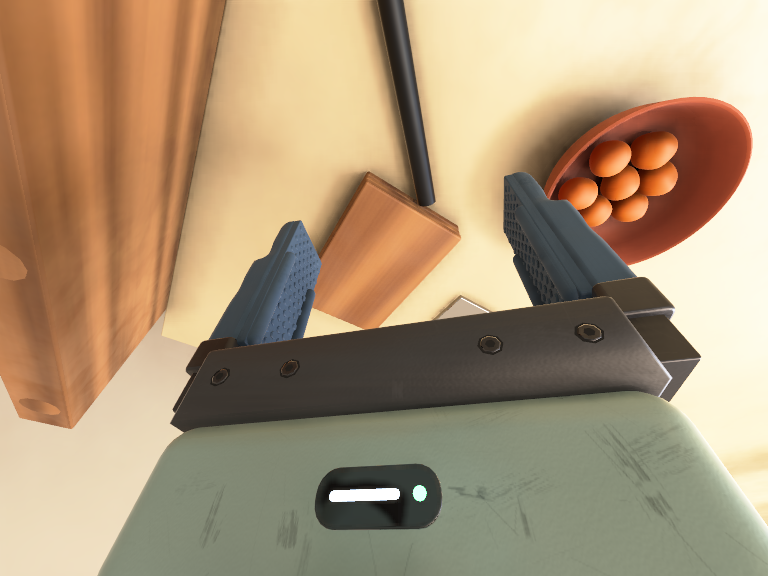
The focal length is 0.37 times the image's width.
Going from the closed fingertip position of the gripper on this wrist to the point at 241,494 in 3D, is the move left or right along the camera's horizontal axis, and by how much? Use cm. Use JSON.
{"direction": "left", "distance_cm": 3.2}

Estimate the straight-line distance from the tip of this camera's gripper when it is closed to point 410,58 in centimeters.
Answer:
12.8

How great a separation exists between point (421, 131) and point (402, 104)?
0.023 m

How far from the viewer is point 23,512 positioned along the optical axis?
407mm

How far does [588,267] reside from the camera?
81mm

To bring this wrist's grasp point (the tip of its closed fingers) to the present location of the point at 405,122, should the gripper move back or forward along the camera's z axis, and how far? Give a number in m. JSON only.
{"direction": "forward", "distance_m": 0.073}

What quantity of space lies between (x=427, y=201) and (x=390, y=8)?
12.6 centimetres

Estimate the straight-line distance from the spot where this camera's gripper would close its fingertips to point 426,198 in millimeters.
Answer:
121

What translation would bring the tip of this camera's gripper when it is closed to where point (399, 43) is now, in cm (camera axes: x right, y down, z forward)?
(0.1, -12.2, 4.1)

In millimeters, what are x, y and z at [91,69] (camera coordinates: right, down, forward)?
(-118, -88, 124)

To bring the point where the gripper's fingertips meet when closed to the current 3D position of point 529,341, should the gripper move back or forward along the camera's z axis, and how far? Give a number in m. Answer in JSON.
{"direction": "back", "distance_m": 0.091}

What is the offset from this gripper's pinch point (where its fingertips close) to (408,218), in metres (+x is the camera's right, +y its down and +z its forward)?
(0.012, -0.029, 0.114)

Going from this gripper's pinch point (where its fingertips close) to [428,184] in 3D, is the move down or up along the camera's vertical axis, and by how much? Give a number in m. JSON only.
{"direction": "up", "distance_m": 0.054}

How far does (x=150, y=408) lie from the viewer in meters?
0.549

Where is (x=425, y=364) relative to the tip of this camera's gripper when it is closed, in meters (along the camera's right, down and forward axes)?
(-0.001, 0.046, -0.089)

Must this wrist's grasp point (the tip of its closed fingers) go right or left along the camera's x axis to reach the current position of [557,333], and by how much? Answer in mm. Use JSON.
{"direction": "right", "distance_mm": 24}

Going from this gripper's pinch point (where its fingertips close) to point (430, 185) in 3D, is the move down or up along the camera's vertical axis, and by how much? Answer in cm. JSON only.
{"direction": "up", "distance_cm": 5.4}

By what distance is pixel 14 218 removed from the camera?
0.426 ft

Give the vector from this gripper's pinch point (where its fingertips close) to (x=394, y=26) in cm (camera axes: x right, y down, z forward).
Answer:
(-0.3, -12.8, 3.6)
